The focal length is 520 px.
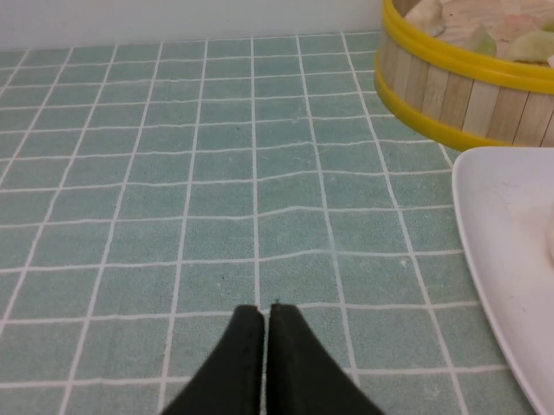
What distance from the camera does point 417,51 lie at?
38.4 cm

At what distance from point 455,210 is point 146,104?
0.907ft

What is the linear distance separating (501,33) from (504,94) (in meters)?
0.140

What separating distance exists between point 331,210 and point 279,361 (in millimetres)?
259

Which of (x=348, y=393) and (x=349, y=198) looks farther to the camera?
(x=349, y=198)

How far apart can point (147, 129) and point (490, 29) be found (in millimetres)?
321

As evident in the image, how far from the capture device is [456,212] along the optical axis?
1.022 feet

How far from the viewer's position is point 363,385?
250mm

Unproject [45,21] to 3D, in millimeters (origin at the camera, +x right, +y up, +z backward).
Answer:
(-235, 190, -526)

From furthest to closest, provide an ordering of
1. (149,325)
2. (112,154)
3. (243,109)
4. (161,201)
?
(243,109)
(112,154)
(161,201)
(149,325)

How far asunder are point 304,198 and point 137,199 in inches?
4.52

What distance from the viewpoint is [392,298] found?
290 millimetres

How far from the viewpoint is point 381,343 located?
26.7 cm

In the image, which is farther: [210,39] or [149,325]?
[210,39]

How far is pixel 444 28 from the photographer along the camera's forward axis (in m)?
0.487

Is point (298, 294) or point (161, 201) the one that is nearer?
point (298, 294)

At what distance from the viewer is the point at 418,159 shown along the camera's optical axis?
0.388 metres

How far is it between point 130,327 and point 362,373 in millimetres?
123

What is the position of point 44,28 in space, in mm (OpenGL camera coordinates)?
(-239, 184, -531)

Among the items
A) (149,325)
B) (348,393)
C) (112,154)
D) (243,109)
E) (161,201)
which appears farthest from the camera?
(243,109)

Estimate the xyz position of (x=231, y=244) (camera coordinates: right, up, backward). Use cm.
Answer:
(-2.8, -2.3, -32.3)

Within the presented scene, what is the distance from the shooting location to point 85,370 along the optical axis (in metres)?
0.256

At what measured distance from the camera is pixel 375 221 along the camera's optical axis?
33.8 centimetres
